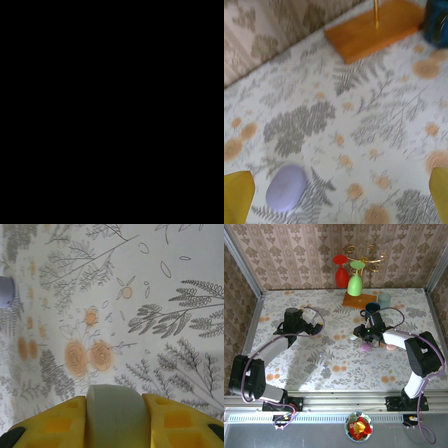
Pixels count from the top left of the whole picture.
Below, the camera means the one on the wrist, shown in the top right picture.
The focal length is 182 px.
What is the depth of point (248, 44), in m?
0.390
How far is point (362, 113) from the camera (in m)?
0.297
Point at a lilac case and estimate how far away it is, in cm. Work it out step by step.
Location: (286, 188)
Edges: (271, 180), (301, 195)
Span in pixels = √((301 − 271)² + (195 − 180)²) = 34 px
Physical span ≈ 4.4 cm
Distance from the camera = focal length × physical span ÷ span in pixels = 182 × 4.4 ÷ 34 = 23.6 cm
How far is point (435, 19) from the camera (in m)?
0.277
